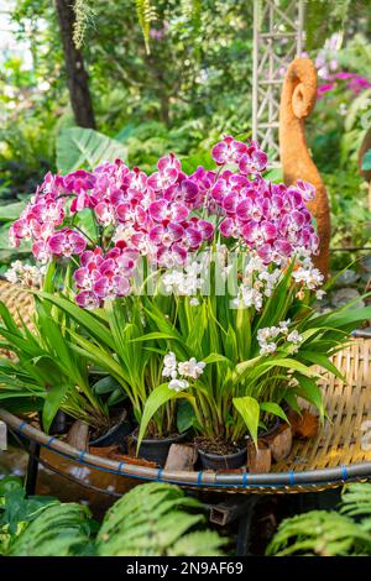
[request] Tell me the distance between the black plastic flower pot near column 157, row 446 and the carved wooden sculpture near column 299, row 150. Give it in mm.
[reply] roughly 1273mm
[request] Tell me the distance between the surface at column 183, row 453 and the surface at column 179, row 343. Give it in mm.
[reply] roughly 251mm
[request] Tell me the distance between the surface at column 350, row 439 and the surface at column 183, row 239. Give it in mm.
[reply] roughly 669mm
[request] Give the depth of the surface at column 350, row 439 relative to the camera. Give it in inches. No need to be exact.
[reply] roughly 104in
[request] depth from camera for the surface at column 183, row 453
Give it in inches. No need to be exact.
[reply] roughly 98in
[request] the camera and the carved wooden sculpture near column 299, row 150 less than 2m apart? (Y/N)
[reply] N
